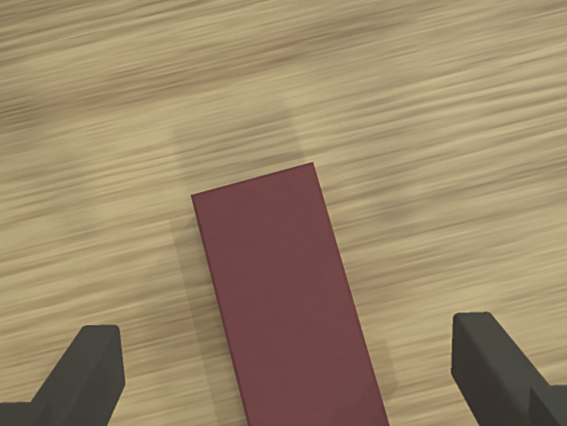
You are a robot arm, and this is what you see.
What's the straight-line gap from fingertip to the block located at <287, 303>, in cm? No need to be exact. -> 2
Determine the displacement, expressed in the gripper frame, that brings the fingertips to the point at <552, 119>. [cm] No need to be exact. Positive means right and down and forward. -> (+9, -5, +6)
What planar nudge makes the fingers point straight at the point at <425, 164>, in cm? No need to be exact. Use signs: + is right and down. -> (+5, -4)
Give me the fingertip distance to the point at <82, 288>. [cm] No need to be exact. -> 8
Camera-to-point at <425, 164> range, in cm? No need to be exact. -> 19
